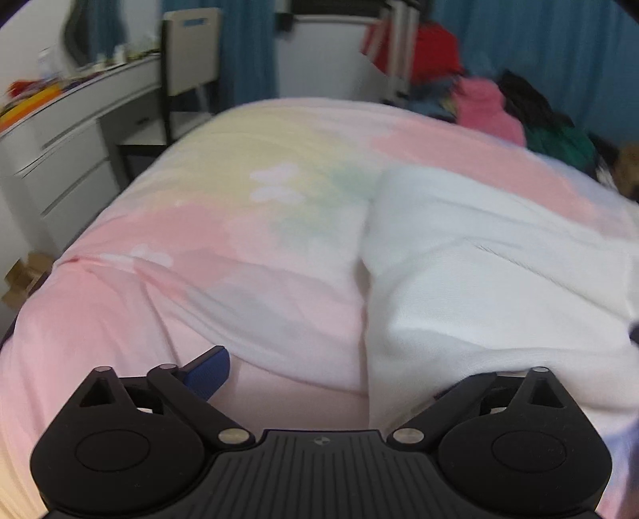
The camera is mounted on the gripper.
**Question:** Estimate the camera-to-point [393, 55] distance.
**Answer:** 79.0 cm.

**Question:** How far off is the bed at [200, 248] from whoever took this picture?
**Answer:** 25.7 cm.

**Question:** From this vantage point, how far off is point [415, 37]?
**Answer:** 84.7 cm.

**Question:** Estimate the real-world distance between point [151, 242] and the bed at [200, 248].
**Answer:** 6.3 cm.

